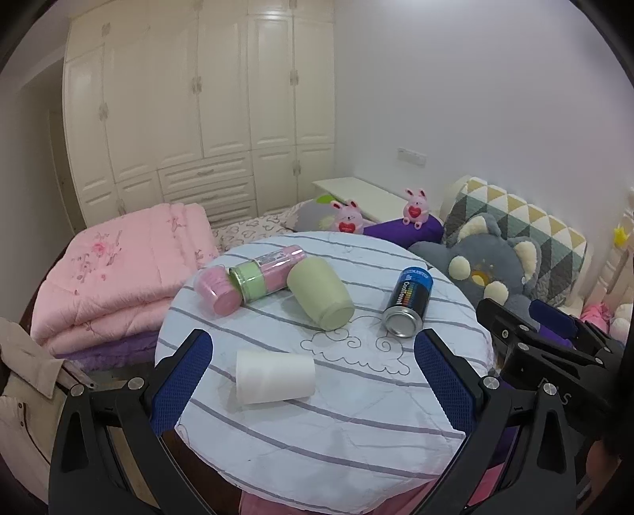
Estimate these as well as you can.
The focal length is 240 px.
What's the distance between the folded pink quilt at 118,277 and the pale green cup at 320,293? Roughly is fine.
0.83 m
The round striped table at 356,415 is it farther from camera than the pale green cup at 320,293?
Nope
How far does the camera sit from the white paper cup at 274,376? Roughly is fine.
0.24 m
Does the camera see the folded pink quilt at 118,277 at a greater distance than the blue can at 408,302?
Yep
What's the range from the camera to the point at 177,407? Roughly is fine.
0.07 m
